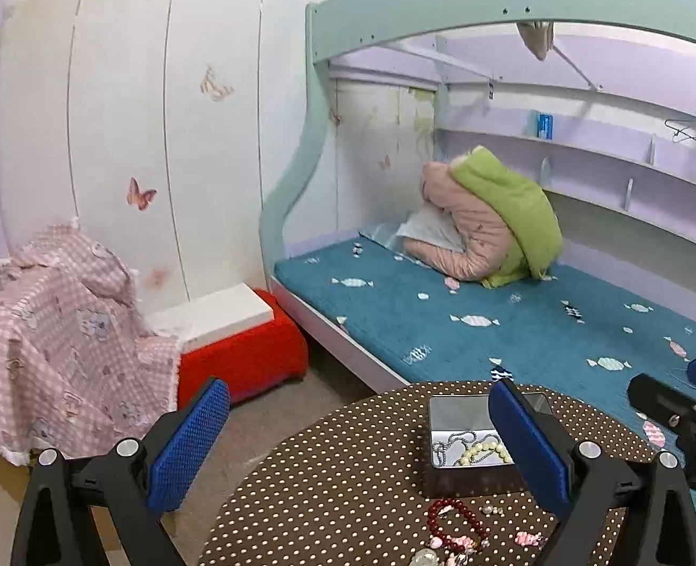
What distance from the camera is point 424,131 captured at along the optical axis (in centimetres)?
177.4

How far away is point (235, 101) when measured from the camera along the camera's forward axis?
111.8cm

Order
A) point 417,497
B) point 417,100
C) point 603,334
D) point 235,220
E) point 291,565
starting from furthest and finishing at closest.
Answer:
1. point 417,100
2. point 235,220
3. point 603,334
4. point 417,497
5. point 291,565

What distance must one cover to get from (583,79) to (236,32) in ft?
5.198

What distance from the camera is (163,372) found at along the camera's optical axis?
95.4 centimetres

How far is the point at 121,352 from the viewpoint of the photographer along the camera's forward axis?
77.9 centimetres

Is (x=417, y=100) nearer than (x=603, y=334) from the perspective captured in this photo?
No

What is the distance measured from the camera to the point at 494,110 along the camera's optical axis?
1501 mm

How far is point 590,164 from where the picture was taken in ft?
3.771

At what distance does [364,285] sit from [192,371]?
737 millimetres

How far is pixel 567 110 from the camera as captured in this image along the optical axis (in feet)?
3.861

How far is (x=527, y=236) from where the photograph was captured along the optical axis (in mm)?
1164

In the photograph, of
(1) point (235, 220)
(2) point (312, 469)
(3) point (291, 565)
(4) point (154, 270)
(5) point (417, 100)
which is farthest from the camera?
(5) point (417, 100)

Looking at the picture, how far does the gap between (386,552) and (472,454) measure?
0.150m

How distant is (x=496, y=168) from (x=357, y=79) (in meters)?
0.795

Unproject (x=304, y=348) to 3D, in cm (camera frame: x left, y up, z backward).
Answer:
(18.2, -26.8, -132.6)

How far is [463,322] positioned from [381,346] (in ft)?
1.006

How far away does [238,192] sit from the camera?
4.219ft

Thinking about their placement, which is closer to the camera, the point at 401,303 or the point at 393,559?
the point at 393,559

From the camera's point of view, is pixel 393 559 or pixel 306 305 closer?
pixel 393 559

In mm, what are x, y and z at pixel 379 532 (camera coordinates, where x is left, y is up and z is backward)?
(-28, -241, -247)

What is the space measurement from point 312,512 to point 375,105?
170.4 cm

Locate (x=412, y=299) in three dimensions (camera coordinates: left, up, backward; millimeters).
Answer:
(-242, -60, -1200)
